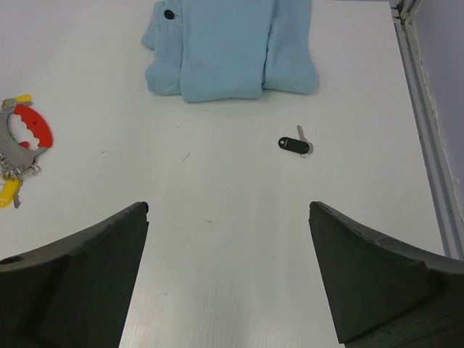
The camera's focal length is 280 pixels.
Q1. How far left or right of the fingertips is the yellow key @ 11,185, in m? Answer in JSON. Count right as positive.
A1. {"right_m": -0.333}

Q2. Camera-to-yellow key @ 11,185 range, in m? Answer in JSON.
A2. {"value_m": 0.427}

